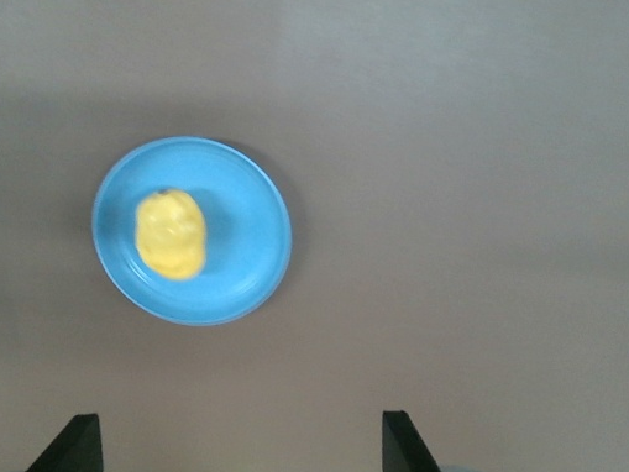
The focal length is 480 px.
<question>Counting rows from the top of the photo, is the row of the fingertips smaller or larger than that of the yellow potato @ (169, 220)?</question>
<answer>larger</answer>
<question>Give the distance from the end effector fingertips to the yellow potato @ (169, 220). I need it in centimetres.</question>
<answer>roughly 30.1 cm</answer>
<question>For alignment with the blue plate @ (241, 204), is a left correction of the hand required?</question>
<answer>yep</answer>
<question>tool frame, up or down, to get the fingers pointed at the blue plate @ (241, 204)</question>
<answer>up</answer>
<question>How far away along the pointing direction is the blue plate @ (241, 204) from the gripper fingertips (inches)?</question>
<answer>roughly 12.8 in</answer>
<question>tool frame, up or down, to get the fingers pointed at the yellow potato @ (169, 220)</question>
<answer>up</answer>
